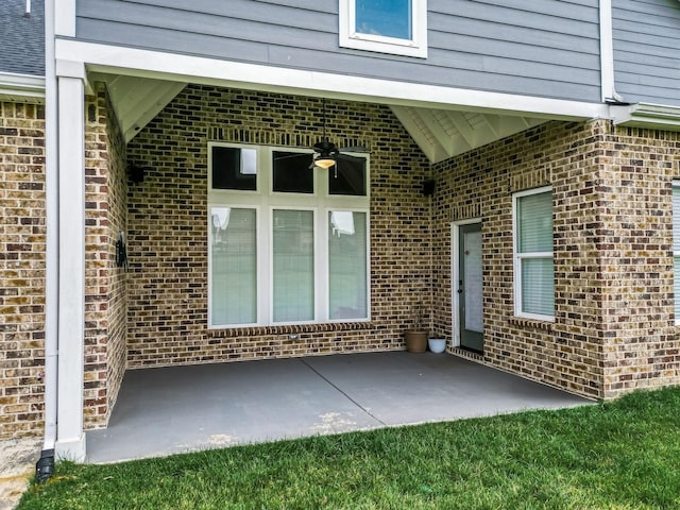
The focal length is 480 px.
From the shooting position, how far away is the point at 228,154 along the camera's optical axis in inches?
281

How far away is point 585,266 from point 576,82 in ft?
6.38

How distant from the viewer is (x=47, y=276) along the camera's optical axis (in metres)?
3.51

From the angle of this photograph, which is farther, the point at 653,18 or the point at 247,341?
the point at 247,341

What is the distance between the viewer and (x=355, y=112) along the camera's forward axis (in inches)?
307

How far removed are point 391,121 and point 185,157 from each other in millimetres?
3387

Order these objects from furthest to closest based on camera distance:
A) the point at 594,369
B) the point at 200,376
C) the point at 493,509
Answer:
the point at 200,376 → the point at 594,369 → the point at 493,509

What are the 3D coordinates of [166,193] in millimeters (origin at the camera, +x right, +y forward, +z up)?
(-2454, 6750, 863)

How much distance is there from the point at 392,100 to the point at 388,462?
10.2 feet

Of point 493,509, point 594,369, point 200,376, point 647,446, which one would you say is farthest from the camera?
point 200,376

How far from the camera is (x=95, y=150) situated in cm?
408

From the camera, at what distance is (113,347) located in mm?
4645

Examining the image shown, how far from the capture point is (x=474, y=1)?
464cm

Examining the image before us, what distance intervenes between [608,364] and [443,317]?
312 cm

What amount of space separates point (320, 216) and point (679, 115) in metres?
4.76

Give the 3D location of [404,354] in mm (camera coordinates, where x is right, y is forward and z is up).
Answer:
(1013, 7531, -1566)

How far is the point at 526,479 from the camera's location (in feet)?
10.5

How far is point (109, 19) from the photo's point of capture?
362cm

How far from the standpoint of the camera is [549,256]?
5.65 meters

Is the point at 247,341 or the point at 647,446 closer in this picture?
the point at 647,446

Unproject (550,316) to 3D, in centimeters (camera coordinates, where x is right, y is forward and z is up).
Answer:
(250, 567, -72)

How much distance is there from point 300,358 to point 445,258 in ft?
9.32

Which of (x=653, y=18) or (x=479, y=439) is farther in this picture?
(x=653, y=18)
